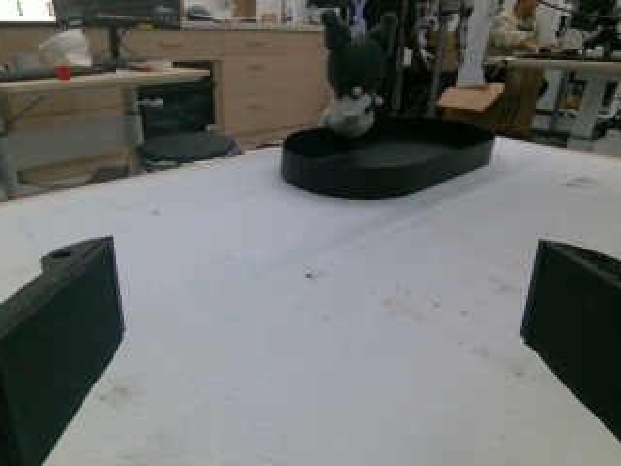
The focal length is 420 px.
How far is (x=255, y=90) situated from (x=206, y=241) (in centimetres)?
282.7

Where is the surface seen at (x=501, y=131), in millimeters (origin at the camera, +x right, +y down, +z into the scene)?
(1033, -554, 2361)

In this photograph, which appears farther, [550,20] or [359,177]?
[550,20]

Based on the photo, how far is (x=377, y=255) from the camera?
0.289 m

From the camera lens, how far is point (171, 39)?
7.883 feet

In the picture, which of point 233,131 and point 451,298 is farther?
point 233,131

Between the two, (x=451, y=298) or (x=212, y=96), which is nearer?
(x=451, y=298)

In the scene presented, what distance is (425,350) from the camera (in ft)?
0.671

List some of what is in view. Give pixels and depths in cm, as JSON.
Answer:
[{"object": "plush toy", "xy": [350, 74], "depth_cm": 46.7}]

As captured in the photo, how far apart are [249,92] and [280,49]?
0.375 m

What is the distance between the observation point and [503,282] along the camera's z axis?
26.5cm

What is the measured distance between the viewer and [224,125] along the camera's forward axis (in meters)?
2.860

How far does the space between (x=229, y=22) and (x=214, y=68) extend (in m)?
0.318

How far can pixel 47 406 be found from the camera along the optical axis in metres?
0.060

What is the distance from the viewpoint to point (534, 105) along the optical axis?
241.8cm

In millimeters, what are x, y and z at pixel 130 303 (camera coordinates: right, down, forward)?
(-99, 39, 224)

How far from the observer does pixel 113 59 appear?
70.44 inches

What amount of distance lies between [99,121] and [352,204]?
176.9cm
